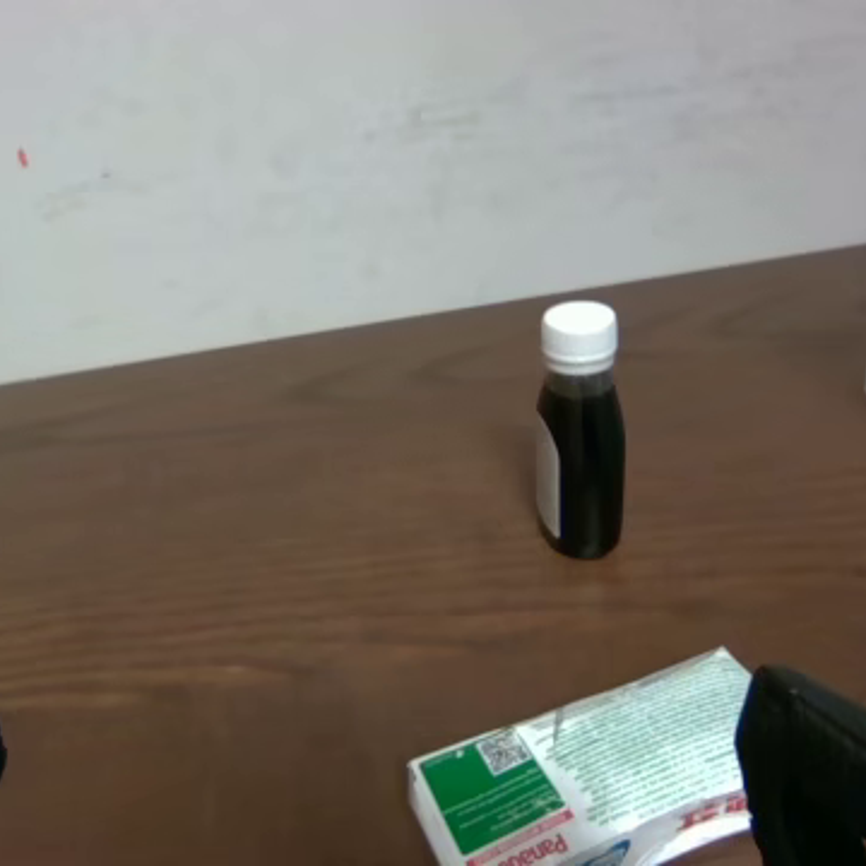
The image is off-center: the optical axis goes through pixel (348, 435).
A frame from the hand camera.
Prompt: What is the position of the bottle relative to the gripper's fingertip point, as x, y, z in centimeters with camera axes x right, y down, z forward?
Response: (9.9, -2.9, 23.4)

